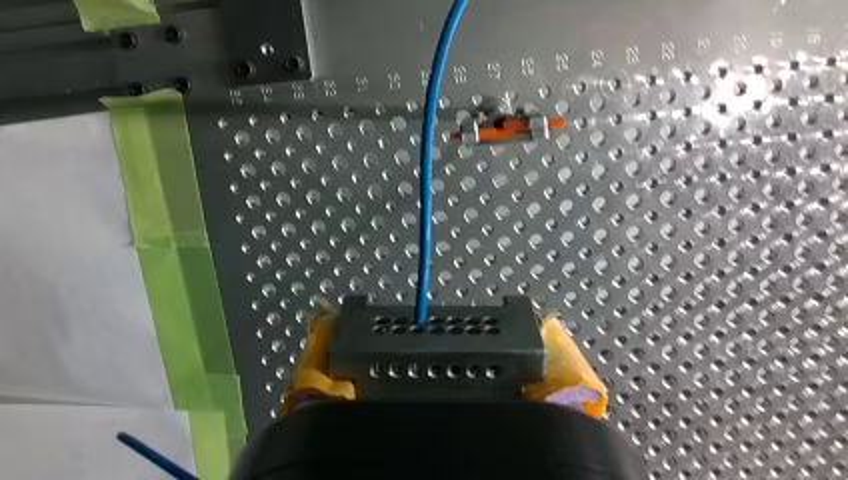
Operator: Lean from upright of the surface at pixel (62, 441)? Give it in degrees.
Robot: 86
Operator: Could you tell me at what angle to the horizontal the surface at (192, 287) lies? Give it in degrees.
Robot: 0
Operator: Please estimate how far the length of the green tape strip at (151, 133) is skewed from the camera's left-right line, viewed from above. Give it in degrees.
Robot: 84
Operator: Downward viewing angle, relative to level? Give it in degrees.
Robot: 76
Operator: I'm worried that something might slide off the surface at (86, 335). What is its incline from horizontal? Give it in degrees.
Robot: 3
